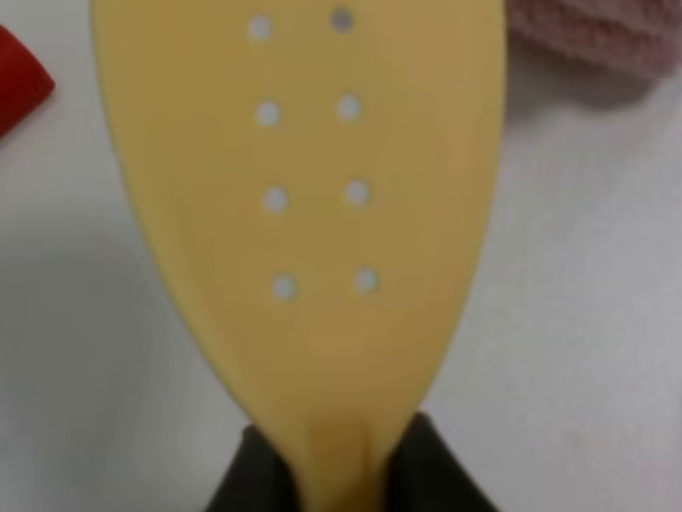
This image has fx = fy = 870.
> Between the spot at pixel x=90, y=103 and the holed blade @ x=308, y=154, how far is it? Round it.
roughly 11 cm
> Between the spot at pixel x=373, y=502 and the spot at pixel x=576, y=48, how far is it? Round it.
roughly 12 cm
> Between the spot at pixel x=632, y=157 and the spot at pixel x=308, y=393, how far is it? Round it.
roughly 12 cm
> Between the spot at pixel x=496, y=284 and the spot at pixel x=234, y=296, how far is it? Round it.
roughly 10 cm
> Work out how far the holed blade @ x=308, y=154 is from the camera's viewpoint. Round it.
About 9 cm from the camera.
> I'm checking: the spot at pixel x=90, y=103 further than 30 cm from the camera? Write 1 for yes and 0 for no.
0
